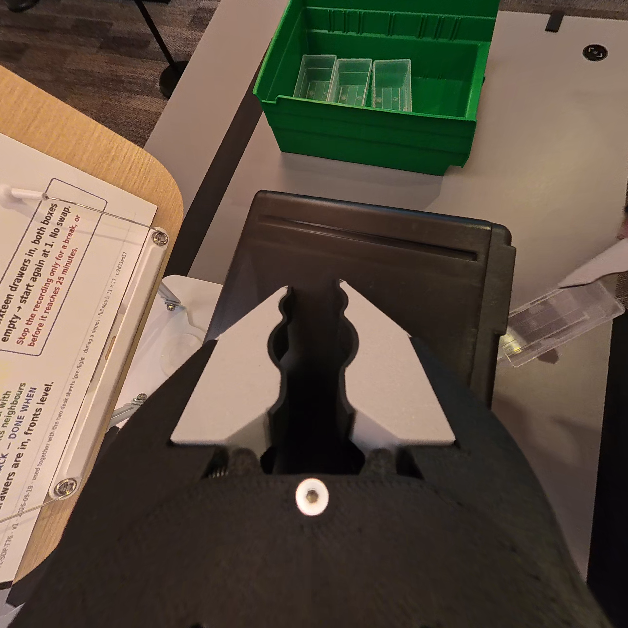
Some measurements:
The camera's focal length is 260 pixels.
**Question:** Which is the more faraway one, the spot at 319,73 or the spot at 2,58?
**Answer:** When the spot at 319,73 and the spot at 2,58 are compared by camera distance, the farther is the spot at 2,58.

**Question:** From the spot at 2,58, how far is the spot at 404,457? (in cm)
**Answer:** Taking depth into account, the spot at 2,58 and the spot at 404,457 are 302.6 cm apart.

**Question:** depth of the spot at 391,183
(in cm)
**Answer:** From the look of it, the spot at 391,183 is 40.8 cm from the camera.

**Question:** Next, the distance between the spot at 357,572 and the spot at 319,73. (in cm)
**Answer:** The actual distance between the spot at 357,572 and the spot at 319,73 is close to 60.5 cm.

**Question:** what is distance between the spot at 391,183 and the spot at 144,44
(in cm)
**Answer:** Taking depth into account, the spot at 391,183 and the spot at 144,44 are 211.3 cm apart.

